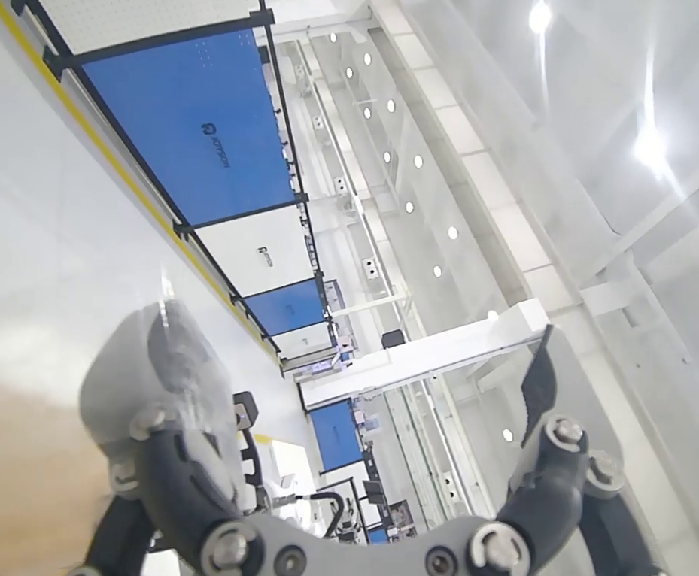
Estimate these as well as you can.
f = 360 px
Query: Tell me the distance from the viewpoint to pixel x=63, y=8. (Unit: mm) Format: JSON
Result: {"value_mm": 1728}
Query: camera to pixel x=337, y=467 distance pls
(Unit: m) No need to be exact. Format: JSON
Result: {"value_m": 6.43}
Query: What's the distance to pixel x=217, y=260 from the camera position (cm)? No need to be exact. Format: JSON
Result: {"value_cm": 366}
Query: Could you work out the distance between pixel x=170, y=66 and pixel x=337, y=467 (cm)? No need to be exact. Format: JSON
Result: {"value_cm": 635}
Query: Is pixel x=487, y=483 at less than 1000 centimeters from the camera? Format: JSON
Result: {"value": true}
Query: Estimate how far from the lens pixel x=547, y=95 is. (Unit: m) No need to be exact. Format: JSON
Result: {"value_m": 5.34}
